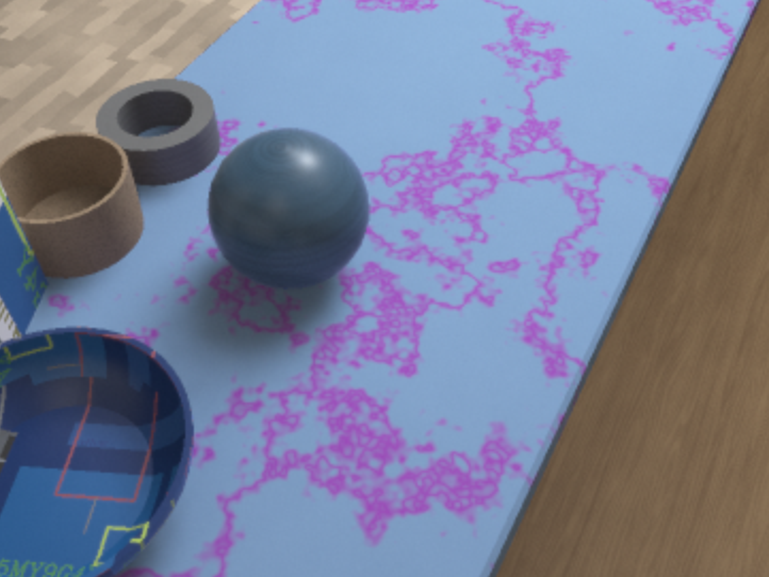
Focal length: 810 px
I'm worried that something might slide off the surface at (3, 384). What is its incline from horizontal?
56°.
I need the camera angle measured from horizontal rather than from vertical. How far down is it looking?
50°.
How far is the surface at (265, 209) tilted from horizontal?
48°.
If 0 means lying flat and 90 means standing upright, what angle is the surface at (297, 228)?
61°.
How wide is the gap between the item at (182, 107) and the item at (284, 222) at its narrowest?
4.1 cm.
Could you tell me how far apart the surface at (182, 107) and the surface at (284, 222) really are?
12.5 cm.
